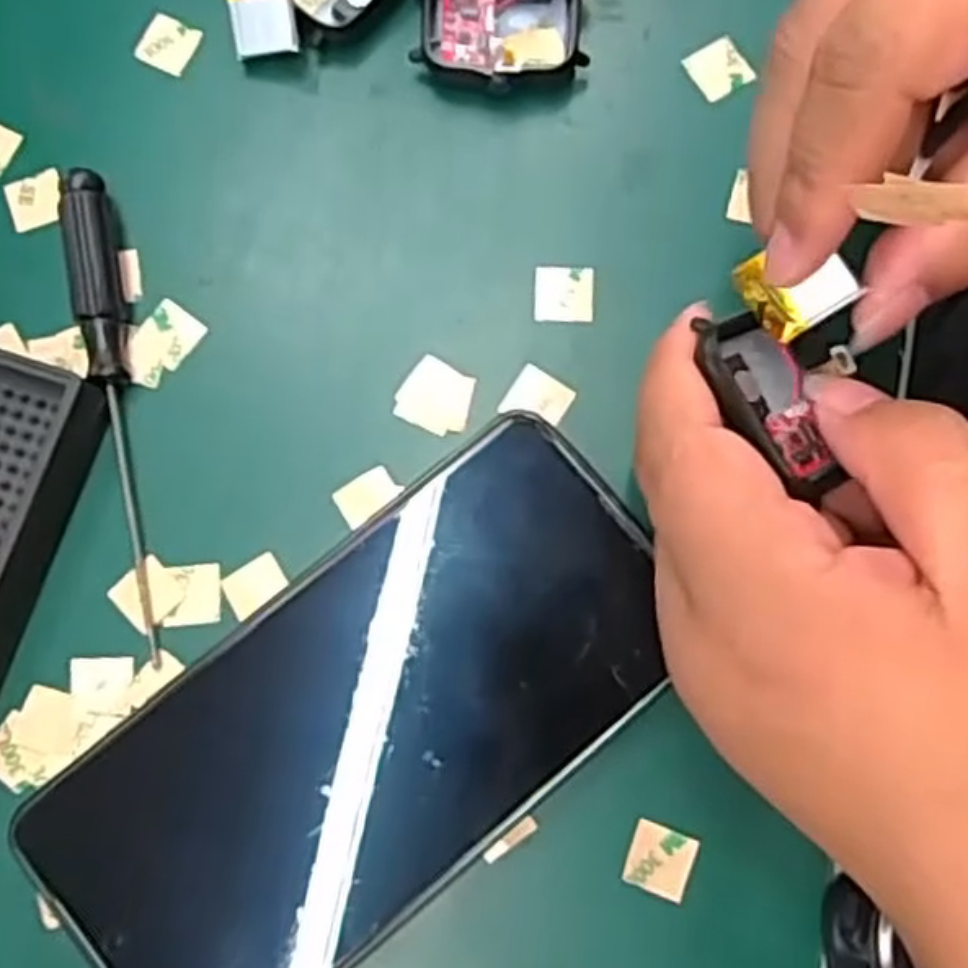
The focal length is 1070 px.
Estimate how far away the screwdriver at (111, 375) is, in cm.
27.9
